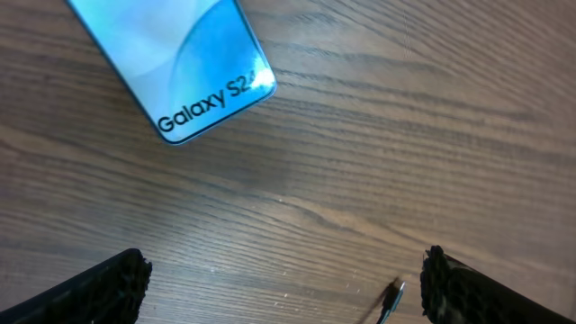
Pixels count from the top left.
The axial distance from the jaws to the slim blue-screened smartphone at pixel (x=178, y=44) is 9.4 centimeters.
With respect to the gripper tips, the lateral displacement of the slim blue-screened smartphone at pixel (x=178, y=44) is 5.7 centimeters to the left.
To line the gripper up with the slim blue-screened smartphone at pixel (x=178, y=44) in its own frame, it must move 6.1 centimeters up.
